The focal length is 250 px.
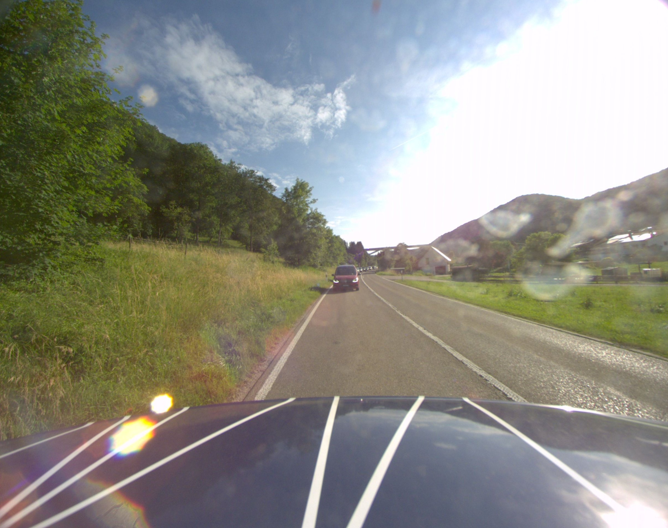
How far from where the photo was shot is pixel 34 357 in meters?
3.50

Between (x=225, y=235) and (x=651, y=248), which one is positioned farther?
(x=651, y=248)

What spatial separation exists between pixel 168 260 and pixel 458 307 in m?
11.3

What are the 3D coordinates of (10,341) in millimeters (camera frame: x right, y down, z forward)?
(-4727, 1141, 3702)

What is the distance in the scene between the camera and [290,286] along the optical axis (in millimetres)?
17183

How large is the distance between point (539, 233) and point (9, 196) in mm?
64846

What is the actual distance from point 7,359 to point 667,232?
12208cm

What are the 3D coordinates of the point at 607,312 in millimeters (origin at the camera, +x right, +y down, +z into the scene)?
(9816, 1736, 8780)

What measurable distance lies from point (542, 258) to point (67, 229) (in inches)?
2397

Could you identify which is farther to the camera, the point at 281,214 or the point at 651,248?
the point at 651,248

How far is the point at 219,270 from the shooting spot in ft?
44.5

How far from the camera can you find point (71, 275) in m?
6.15

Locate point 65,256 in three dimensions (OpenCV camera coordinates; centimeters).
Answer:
(-655, -17, 622)

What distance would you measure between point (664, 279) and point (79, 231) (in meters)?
52.7

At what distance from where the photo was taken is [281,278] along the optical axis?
18612mm

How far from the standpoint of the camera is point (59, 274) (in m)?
5.86

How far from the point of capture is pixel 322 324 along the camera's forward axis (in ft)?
24.7

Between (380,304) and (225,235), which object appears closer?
(380,304)

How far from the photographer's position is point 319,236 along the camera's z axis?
122 ft

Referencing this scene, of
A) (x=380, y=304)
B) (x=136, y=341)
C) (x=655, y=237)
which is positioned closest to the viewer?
(x=136, y=341)

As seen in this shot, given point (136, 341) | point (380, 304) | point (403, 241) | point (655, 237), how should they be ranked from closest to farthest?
point (136, 341) < point (380, 304) < point (403, 241) < point (655, 237)

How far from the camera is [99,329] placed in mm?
4063

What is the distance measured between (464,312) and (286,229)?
2999 cm
